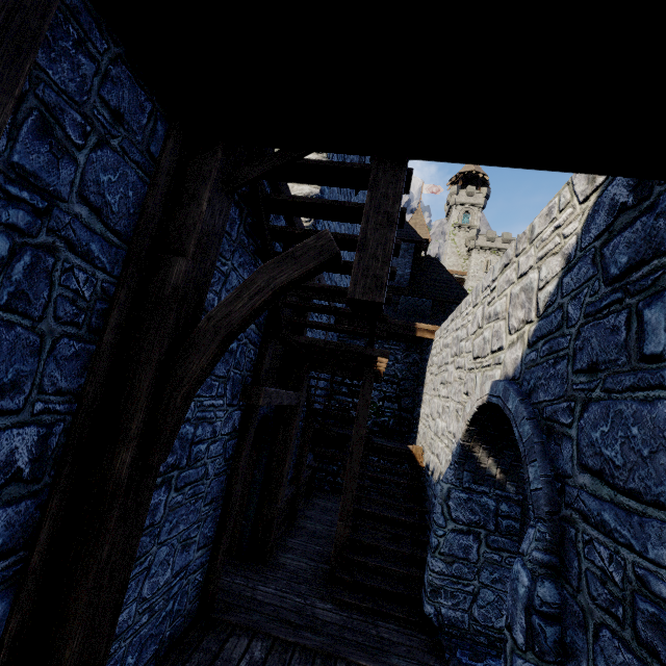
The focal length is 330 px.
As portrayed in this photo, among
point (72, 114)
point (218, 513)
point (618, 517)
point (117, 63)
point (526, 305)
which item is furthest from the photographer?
point (218, 513)

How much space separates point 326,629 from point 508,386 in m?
4.38

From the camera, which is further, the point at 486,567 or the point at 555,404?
the point at 486,567

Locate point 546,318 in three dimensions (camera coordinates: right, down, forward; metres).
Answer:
(2.21, -0.15, 3.44)

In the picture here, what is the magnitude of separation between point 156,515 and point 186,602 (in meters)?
1.84

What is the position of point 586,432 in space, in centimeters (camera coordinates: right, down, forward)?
(191, 75, 252)

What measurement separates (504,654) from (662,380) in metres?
2.47

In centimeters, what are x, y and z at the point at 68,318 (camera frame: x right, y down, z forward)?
(-150, -8, 189)

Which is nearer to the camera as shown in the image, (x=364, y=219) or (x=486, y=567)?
(x=364, y=219)

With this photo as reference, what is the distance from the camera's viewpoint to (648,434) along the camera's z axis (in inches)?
76.9

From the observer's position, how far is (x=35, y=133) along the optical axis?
1.58 meters

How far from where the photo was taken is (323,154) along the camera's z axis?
8.14 meters

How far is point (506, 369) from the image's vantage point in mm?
4309

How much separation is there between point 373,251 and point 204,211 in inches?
51.3

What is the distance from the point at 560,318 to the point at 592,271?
21.6 inches

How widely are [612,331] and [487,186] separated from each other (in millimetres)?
73051

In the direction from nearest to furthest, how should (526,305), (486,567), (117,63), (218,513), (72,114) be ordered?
1. (72,114)
2. (117,63)
3. (526,305)
4. (218,513)
5. (486,567)

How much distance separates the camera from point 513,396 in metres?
3.70

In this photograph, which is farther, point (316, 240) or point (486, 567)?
point (486, 567)

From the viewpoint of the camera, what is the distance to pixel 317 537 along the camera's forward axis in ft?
25.9

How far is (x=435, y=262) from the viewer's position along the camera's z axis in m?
18.8

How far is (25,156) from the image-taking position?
5.09ft

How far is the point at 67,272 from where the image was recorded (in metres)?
1.84
